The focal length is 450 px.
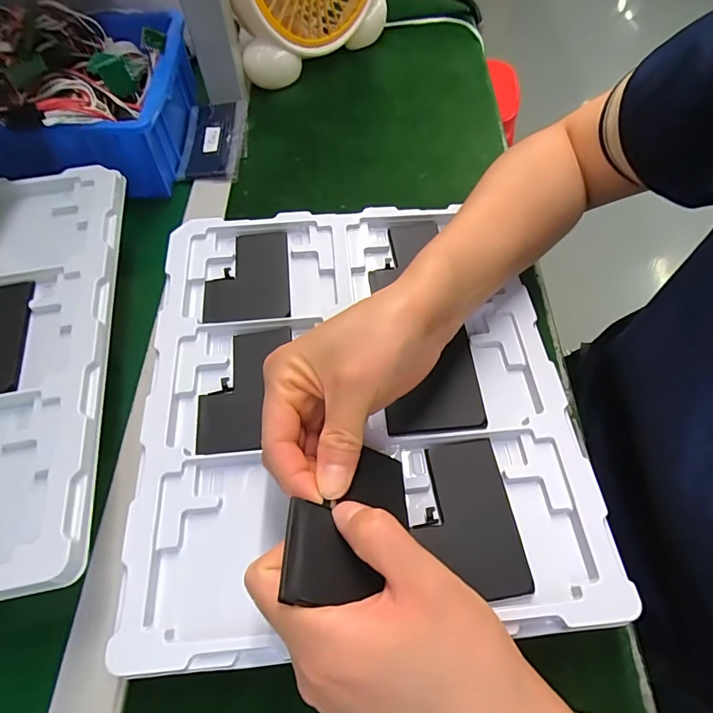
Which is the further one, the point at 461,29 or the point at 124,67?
the point at 461,29

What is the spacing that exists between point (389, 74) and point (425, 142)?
0.142m

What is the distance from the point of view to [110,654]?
22.9 centimetres

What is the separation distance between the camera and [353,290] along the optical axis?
36.8 cm

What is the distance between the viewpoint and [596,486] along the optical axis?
270mm

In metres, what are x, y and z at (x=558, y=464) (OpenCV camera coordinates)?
(0.126, 0.068, 0.279)

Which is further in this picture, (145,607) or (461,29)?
(461,29)

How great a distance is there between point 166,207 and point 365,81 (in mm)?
293

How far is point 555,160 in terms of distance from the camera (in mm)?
330

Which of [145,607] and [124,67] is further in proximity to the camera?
[124,67]

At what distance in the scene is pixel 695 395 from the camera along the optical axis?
0.710 feet

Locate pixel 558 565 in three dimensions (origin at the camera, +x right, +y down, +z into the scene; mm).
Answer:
(117, 120, 258)

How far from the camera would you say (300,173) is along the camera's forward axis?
0.472 metres

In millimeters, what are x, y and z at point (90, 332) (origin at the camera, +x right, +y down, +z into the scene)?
(-174, -16, 292)

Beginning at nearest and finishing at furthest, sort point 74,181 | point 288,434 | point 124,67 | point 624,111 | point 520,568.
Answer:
1. point 288,434
2. point 520,568
3. point 624,111
4. point 74,181
5. point 124,67

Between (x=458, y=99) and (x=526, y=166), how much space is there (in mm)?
279

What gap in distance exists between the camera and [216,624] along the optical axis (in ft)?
0.782

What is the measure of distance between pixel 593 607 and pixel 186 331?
0.305 metres

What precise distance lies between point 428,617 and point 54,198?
1.332ft

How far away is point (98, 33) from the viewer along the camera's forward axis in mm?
443

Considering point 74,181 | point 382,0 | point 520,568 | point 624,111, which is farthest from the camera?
point 382,0

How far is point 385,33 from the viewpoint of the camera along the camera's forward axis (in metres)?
0.608

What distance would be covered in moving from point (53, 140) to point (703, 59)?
1.588 ft
